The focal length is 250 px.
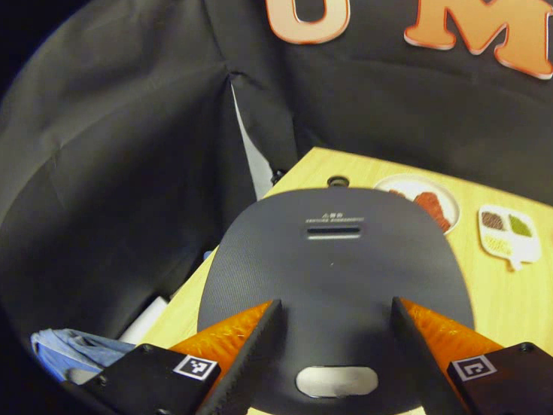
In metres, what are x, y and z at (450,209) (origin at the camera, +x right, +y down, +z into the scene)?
(0.373, 0.005, 0.422)

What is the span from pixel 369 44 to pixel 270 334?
64.7 centimetres

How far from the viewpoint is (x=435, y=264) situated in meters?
0.15

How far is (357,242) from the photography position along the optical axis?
0.19 metres

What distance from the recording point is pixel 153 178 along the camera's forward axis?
72.7cm

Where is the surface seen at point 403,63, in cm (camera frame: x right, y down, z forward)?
(26.6, -38.5, 40.3)

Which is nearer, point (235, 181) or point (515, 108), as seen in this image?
point (515, 108)

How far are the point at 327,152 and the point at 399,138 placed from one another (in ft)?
0.78

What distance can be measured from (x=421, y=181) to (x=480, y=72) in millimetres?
343

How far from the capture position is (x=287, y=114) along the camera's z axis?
885mm

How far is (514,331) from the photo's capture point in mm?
186

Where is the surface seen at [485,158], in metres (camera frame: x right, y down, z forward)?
(0.489, -0.140, 0.401)

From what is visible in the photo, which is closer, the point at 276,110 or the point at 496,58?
the point at 496,58

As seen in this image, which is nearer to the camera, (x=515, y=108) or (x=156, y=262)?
(x=515, y=108)

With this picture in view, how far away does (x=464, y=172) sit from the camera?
47.4 centimetres

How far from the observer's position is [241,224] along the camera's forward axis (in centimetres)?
23.0

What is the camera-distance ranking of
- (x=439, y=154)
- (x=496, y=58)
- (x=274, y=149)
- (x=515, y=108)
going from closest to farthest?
(x=496, y=58) < (x=515, y=108) < (x=439, y=154) < (x=274, y=149)

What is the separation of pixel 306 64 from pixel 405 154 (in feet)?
1.40

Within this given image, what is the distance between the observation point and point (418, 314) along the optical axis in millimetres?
106

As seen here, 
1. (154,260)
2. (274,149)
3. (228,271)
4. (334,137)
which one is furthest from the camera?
(274,149)

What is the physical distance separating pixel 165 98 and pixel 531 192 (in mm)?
1100

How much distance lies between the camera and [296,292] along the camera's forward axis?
16.8cm

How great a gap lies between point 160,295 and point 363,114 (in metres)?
1.10
